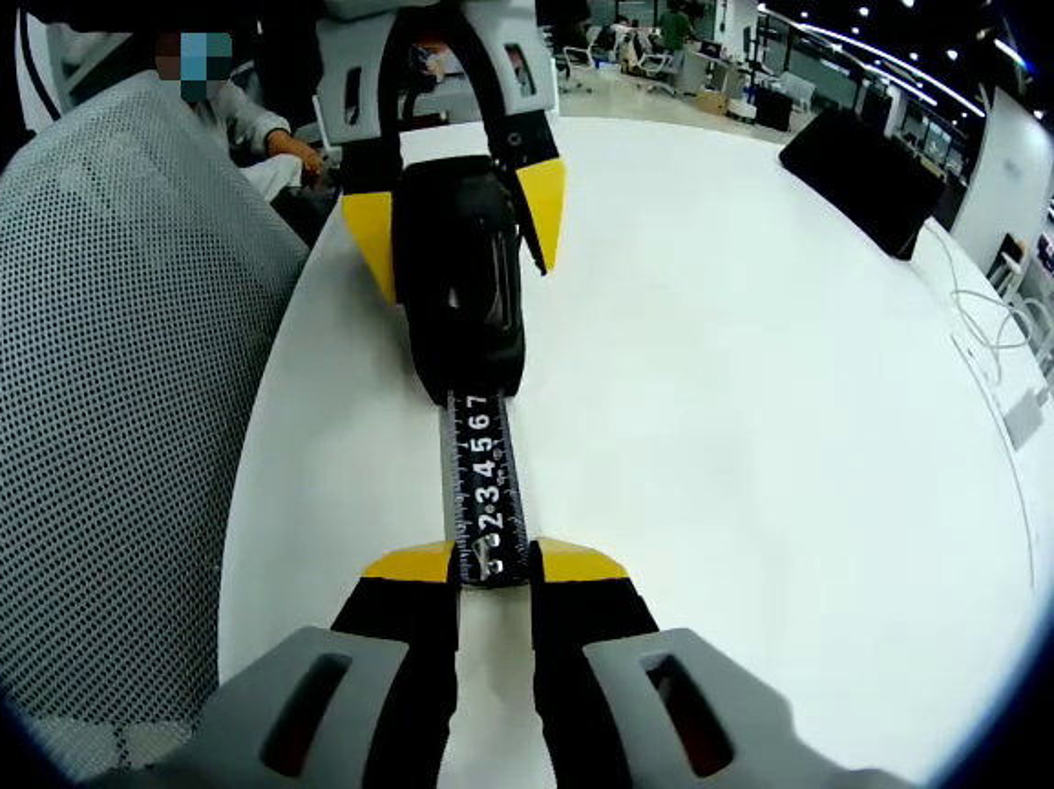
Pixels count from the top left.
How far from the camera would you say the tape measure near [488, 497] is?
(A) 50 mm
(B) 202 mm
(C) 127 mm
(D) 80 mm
C
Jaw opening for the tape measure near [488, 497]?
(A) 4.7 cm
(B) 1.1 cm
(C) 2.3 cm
C
